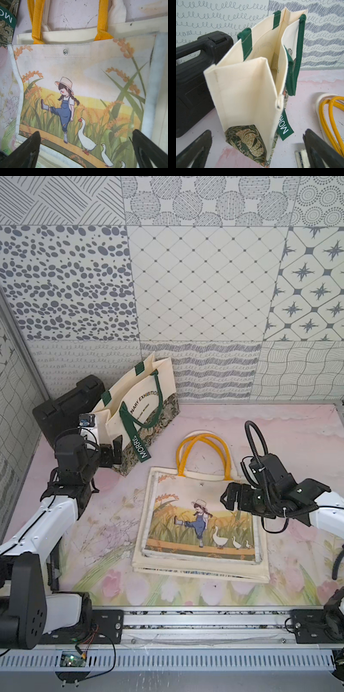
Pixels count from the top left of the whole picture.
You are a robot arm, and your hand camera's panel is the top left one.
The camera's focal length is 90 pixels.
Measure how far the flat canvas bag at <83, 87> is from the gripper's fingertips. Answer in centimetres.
It's 10.3 centimetres.

